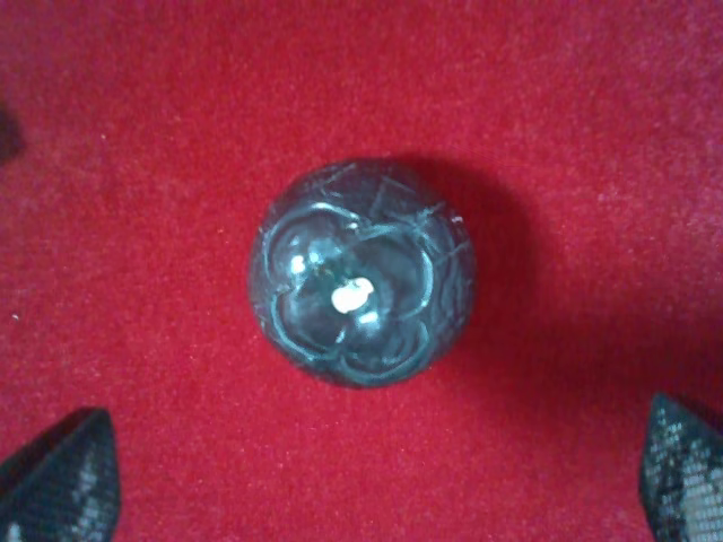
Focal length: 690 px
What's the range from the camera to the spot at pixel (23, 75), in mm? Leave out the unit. 205
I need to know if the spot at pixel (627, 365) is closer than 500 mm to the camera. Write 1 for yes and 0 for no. 1
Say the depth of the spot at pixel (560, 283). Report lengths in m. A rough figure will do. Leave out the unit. 0.21
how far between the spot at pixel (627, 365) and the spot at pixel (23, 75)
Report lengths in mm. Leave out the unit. 201
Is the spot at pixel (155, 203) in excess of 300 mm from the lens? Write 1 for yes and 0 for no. 0
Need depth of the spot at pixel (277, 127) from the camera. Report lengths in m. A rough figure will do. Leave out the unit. 0.20
